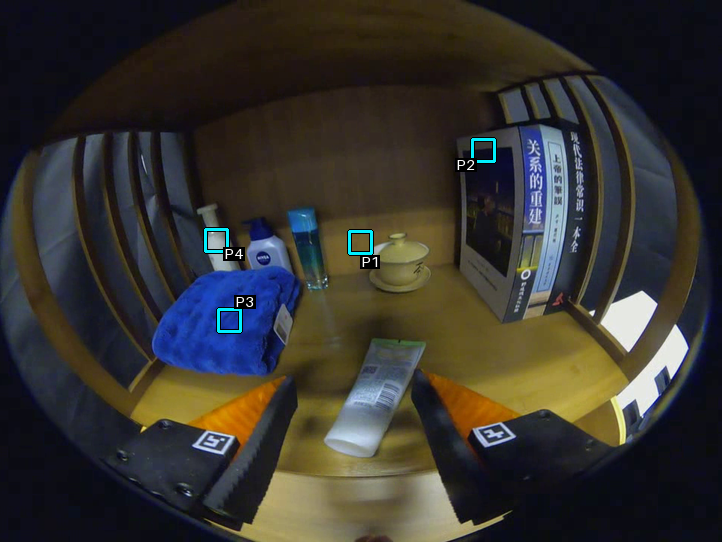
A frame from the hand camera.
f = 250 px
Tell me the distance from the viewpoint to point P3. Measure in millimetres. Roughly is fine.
232 millimetres.

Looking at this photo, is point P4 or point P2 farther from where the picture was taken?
Point P4.

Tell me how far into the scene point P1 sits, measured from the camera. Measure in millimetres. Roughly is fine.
407 millimetres.

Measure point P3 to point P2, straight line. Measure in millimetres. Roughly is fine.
367 millimetres.

